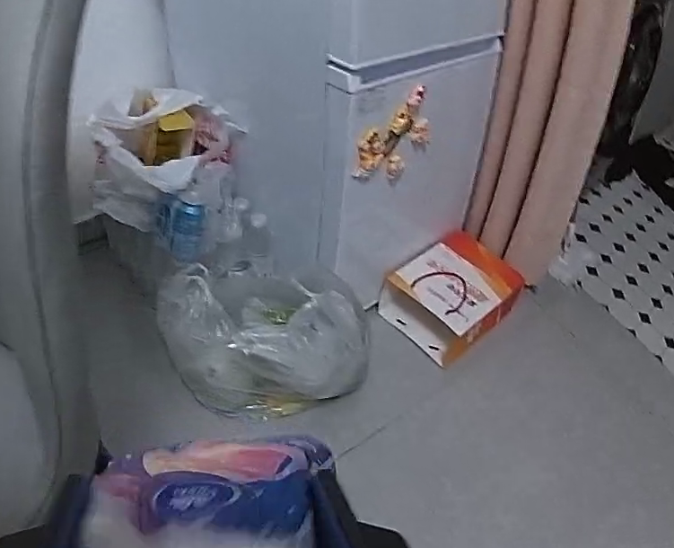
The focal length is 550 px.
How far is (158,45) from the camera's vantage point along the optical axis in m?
1.099

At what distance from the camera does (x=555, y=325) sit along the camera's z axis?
126.8 cm

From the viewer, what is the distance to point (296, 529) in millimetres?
99

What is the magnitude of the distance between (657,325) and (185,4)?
4.498ft

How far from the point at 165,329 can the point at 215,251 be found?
0.180 meters

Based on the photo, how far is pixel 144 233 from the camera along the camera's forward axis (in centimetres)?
102.7

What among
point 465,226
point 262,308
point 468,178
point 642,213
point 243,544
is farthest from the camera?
point 642,213

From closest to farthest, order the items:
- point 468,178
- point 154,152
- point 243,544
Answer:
point 243,544
point 154,152
point 468,178

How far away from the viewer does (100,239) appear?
4.266 feet

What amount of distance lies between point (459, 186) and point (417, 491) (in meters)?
0.644

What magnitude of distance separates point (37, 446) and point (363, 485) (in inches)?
24.40

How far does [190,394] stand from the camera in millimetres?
1020

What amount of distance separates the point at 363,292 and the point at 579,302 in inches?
24.04

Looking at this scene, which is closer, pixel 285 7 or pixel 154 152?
pixel 285 7

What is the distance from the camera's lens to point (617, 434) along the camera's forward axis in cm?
106.6

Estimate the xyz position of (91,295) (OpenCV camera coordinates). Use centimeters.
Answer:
(-55.8, 4.2, 117.7)

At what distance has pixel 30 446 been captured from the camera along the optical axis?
0.449 metres

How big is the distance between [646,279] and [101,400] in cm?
149.0

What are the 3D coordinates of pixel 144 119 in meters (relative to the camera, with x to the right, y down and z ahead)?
(-0.369, -0.316, 1.026)

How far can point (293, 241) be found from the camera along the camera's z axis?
1.088 meters

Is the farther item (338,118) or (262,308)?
(262,308)

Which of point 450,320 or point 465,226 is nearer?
point 450,320

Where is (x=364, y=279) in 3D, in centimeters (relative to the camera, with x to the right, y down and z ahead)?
(5.7, 1.1, 112.7)
